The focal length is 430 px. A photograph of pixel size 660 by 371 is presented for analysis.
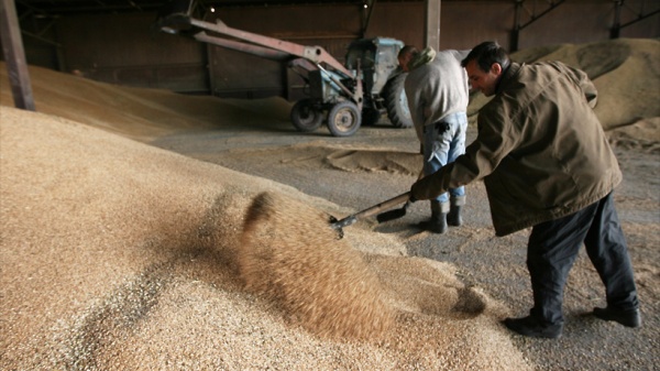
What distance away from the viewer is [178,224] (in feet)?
8.36

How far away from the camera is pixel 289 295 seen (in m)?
1.86

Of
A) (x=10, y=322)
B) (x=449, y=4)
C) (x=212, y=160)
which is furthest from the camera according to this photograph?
(x=449, y=4)

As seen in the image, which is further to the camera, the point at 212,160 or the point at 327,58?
the point at 327,58

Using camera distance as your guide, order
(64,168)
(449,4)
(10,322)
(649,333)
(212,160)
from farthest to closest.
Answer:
(449,4)
(212,160)
(64,168)
(649,333)
(10,322)

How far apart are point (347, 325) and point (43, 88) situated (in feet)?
29.4

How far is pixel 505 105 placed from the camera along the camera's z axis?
1.64 metres

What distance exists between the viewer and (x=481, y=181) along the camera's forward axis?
4590 millimetres

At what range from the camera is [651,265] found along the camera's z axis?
8.38 feet

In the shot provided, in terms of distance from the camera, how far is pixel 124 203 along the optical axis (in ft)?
8.67

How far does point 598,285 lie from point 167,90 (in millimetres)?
12039

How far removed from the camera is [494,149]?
1.66 meters

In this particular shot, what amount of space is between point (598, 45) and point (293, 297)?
10.0m

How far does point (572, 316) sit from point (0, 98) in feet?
24.8

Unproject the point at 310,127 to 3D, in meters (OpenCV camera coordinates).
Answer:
(-0.39, -1.19, 8.73)

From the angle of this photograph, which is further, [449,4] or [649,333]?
[449,4]

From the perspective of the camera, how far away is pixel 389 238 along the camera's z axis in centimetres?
315

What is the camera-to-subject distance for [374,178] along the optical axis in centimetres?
482

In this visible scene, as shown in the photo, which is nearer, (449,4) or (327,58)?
(327,58)

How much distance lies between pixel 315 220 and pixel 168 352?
0.85 metres

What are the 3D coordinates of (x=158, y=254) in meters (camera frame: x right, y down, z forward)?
(-0.87, 0.35, 2.17)

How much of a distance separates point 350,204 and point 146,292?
2.38 metres

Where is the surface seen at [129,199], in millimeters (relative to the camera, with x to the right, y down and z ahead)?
(-1263, 90, 2689)
